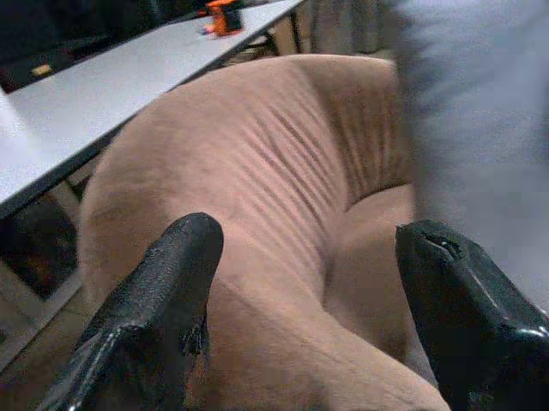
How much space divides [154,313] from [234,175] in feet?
1.392

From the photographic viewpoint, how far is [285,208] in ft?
1.790

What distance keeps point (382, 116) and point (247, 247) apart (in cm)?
50.6

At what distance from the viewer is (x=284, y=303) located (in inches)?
11.68

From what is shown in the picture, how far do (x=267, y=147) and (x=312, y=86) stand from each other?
0.699ft

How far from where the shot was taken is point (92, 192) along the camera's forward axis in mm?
395

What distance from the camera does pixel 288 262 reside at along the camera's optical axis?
19.24 inches

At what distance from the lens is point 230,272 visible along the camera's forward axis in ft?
0.992

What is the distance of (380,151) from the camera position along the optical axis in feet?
2.547

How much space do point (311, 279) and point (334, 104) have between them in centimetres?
37.0

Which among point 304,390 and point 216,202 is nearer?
point 304,390

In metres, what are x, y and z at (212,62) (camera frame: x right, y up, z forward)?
(-0.140, 0.309, 0.751)

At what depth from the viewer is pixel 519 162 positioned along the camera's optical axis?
28.4cm

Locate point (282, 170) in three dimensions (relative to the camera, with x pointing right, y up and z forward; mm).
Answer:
(8, 60, 586)

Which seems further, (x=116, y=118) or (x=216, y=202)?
(x=116, y=118)

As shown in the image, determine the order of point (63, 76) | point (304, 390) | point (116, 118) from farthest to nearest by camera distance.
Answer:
point (63, 76)
point (116, 118)
point (304, 390)

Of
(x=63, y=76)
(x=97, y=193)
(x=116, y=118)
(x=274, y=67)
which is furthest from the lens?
(x=63, y=76)

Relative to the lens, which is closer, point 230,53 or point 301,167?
point 301,167

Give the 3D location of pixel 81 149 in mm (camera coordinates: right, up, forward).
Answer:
(-268, 79, 477)

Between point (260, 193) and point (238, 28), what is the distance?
27.03 inches

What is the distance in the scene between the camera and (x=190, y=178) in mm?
415

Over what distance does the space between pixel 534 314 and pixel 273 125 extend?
0.578 meters

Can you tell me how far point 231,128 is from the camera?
1.764 ft
